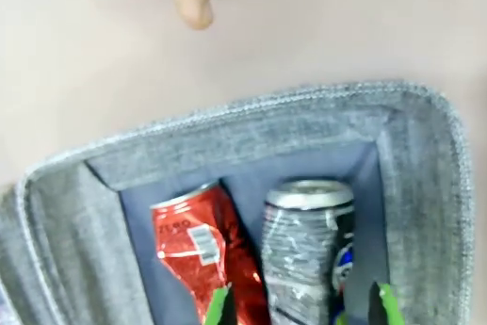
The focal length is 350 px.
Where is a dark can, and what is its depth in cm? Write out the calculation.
Pixel: (304, 252)
Edges: (263, 267), (349, 270)
Span in the image = √((349 - 263)² + (270 - 267)²) = 86 px
Real span ≈ 5.1 cm
Distance from the camera = focal length × real span / span in the image = 350 × 5.1 / 86 = 20.8 cm
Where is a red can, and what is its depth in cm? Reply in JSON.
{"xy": [202, 259], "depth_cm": 22.1}
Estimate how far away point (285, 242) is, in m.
0.192
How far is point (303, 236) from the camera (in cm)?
18.8
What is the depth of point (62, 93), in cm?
26.3
